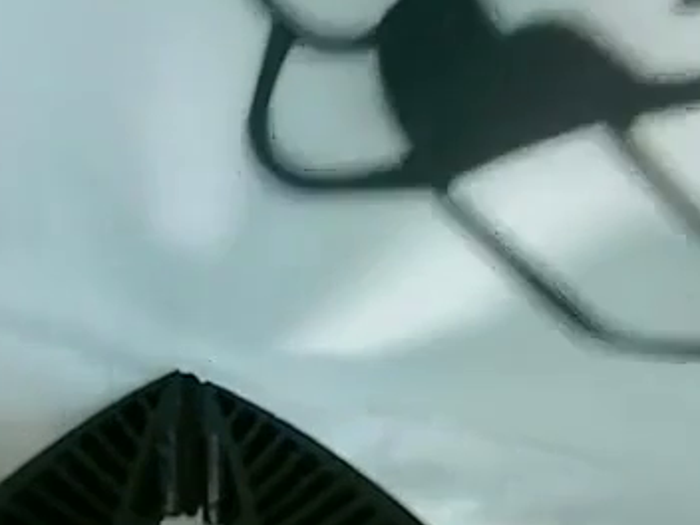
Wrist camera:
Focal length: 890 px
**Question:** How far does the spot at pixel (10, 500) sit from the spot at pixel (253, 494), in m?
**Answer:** It's about 0.028 m.

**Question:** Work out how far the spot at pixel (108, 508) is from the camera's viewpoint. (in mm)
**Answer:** Close to 102 mm.

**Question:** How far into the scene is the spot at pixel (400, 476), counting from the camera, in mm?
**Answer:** Roughly 139 mm from the viewpoint.

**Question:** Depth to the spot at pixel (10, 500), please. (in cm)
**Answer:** Estimated at 10.0 cm.

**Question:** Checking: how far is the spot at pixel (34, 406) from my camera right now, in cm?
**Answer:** That's 13.1 cm.

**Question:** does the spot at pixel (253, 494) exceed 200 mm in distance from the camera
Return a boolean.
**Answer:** false

